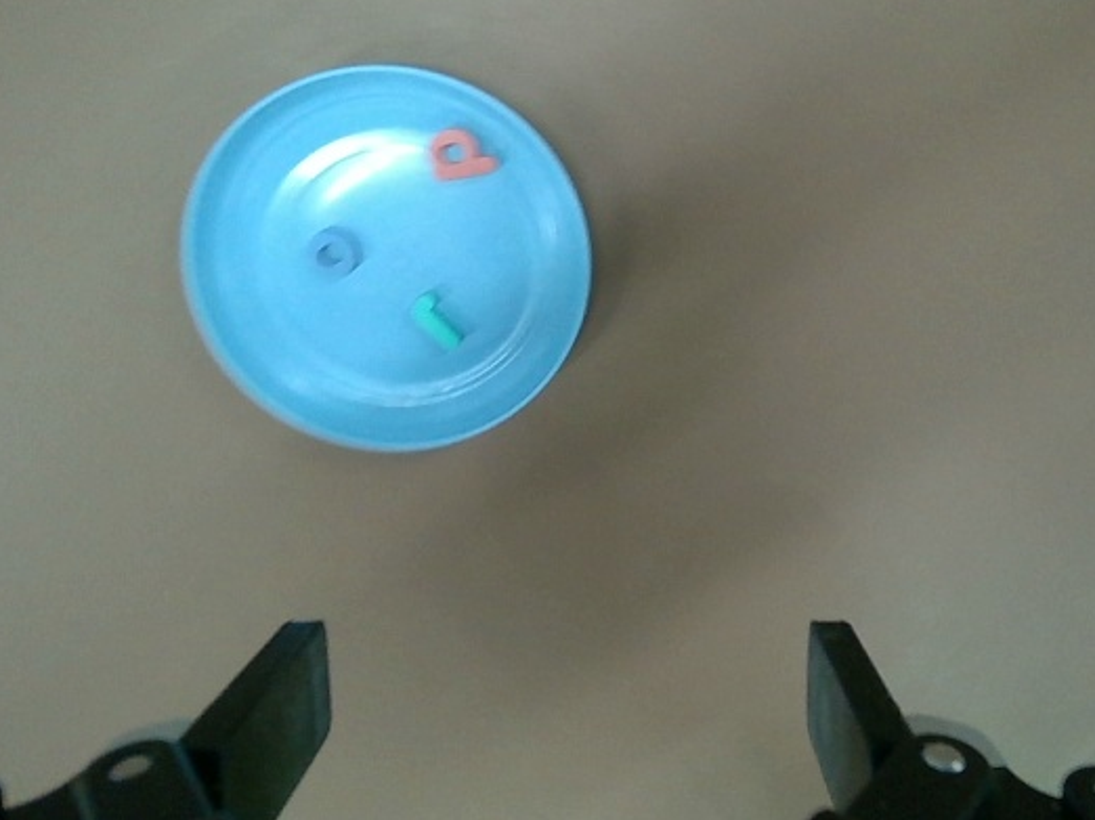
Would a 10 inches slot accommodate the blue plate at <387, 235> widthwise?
yes
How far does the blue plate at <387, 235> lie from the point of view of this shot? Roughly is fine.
Its depth is about 42 centimetres.
